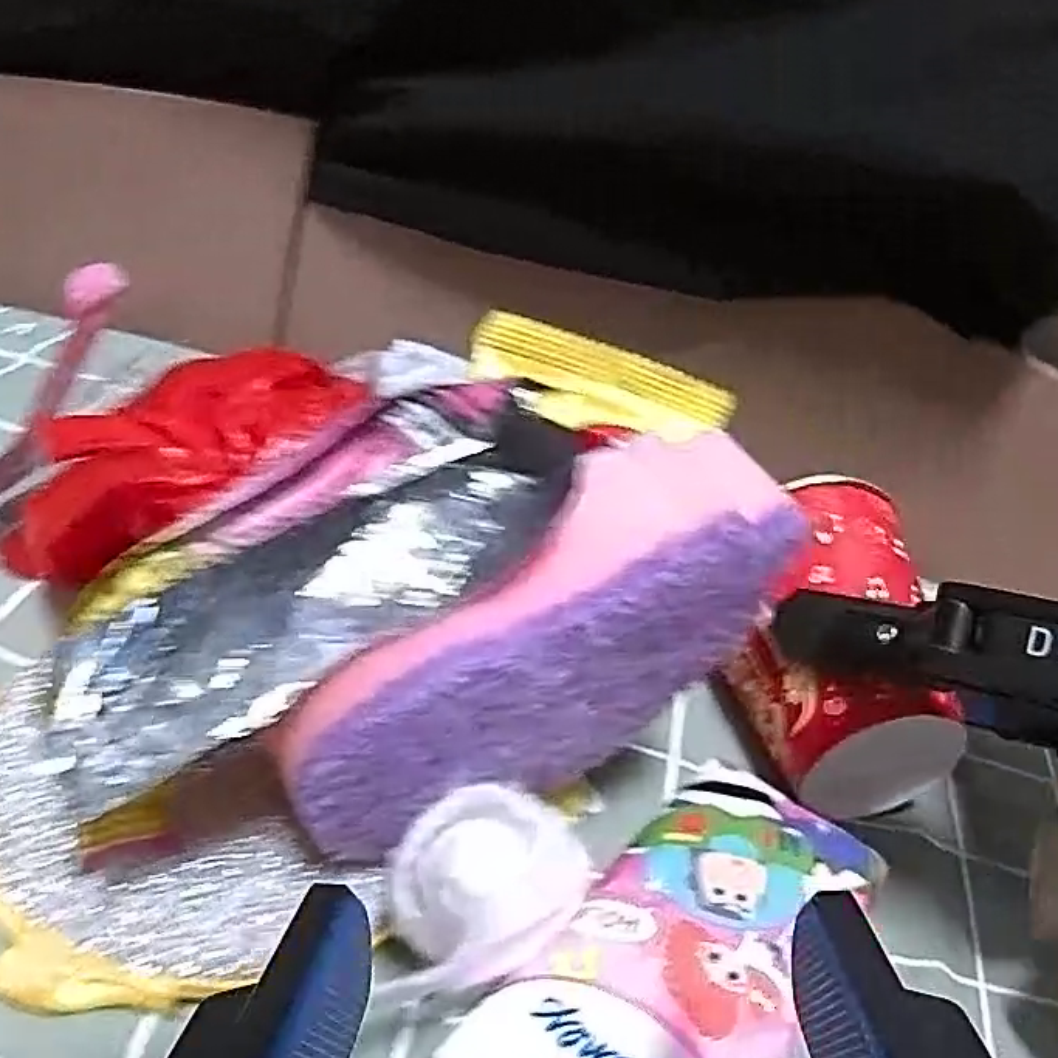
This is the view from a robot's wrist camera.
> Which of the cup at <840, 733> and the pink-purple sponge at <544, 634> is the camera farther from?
The cup
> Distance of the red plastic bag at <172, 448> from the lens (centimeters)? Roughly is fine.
Approximately 20 cm
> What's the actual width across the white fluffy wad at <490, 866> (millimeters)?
Approximately 33 mm
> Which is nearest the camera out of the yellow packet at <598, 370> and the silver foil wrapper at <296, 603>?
The silver foil wrapper
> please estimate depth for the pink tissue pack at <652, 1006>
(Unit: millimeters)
Approximately 168 mm
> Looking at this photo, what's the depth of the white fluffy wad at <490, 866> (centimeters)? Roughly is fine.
Approximately 15 cm
